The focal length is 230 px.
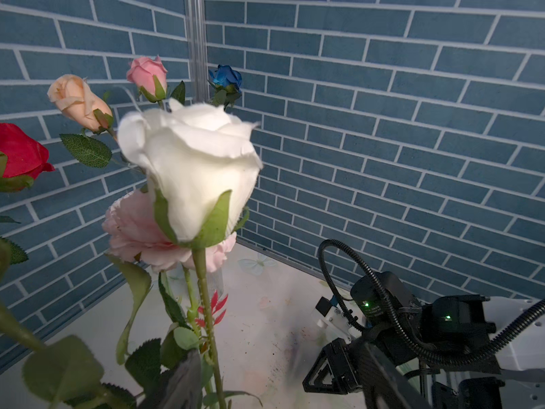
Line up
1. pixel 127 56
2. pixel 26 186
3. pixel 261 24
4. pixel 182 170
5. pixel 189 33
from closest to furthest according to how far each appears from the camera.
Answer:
pixel 182 170 < pixel 26 186 < pixel 127 56 < pixel 261 24 < pixel 189 33

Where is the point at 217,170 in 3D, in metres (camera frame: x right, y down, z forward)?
(-0.020, -0.011, 0.087)

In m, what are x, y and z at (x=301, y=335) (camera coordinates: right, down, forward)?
(0.068, 0.283, 0.509)

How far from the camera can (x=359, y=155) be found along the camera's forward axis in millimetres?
544

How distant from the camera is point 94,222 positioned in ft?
1.698

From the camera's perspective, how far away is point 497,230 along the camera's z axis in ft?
1.557

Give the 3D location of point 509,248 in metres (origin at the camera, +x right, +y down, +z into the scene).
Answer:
(0.522, 0.091, 0.477)

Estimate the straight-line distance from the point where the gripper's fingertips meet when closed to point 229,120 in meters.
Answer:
0.090

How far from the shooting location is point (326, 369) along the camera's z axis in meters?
0.385

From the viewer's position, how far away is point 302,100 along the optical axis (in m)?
0.556

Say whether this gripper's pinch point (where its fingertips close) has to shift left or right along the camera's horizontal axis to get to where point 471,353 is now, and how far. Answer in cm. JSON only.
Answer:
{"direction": "right", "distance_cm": 22.3}

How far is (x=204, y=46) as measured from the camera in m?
0.610

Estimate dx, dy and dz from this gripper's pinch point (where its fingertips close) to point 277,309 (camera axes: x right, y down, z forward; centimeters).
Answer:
(0.9, 19.1, 46.7)

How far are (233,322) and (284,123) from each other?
0.472 meters

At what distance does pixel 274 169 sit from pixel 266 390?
49.3cm

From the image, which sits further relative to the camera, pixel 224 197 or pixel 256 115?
pixel 256 115

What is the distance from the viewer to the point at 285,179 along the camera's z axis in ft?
2.180

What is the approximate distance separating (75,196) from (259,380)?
0.497m

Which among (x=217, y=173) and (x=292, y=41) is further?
(x=292, y=41)

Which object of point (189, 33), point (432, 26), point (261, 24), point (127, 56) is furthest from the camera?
point (189, 33)

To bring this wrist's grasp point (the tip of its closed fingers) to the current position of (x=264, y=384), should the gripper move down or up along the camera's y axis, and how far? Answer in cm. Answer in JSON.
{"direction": "down", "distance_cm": 26.8}

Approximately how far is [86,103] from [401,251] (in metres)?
0.680

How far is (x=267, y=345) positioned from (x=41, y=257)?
47.2 cm

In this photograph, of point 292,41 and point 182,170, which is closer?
point 182,170

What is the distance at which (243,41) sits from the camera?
568mm

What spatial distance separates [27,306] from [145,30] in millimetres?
565

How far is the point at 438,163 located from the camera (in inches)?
18.73
